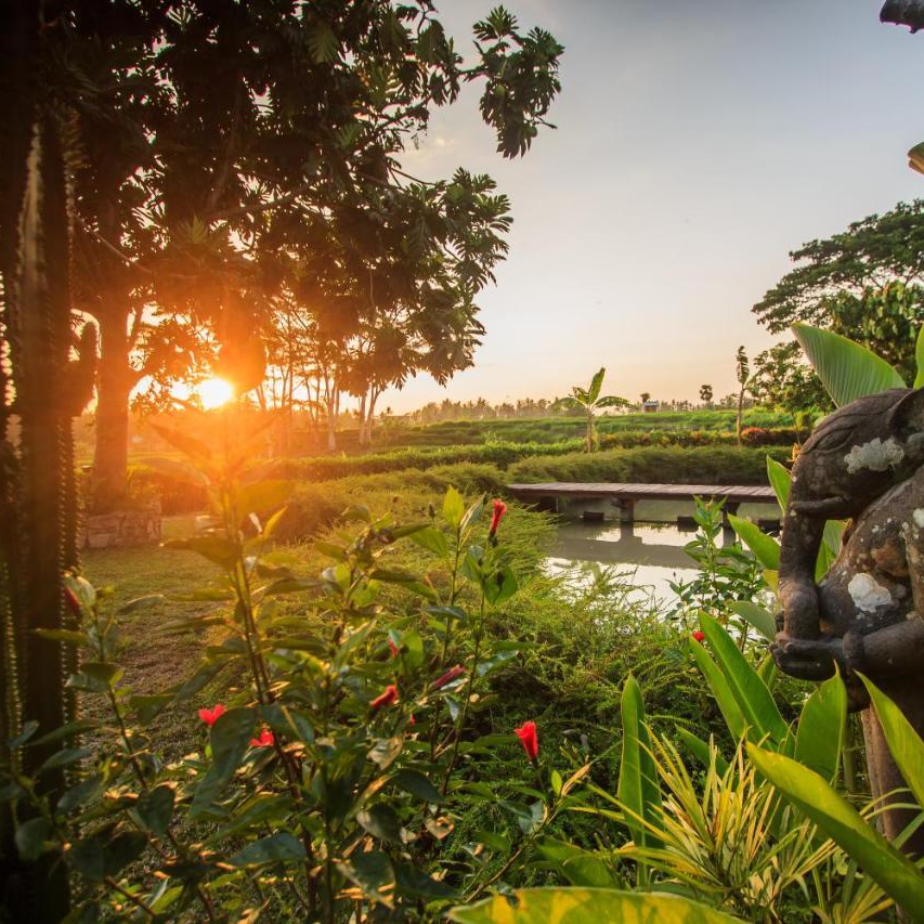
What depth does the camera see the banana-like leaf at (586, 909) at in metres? 0.98m
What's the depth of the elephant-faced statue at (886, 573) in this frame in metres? 1.58m
